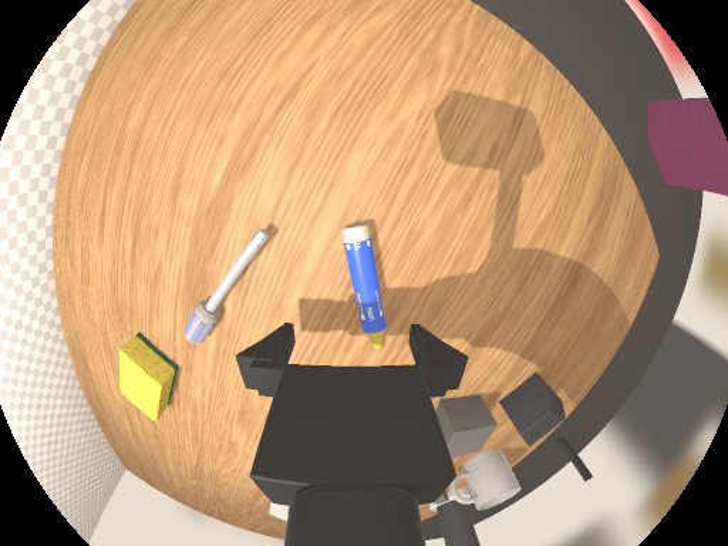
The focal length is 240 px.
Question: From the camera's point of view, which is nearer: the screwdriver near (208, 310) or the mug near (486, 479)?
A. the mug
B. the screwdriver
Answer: B

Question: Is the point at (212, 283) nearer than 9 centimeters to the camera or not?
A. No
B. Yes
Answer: A

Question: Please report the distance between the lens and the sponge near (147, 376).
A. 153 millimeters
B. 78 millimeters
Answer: A

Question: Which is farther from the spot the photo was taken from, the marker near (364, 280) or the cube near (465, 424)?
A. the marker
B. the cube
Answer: B

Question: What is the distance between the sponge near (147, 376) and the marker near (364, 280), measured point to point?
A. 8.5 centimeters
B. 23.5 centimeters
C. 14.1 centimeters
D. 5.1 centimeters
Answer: B

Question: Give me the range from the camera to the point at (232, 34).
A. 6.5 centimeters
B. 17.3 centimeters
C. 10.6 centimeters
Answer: C

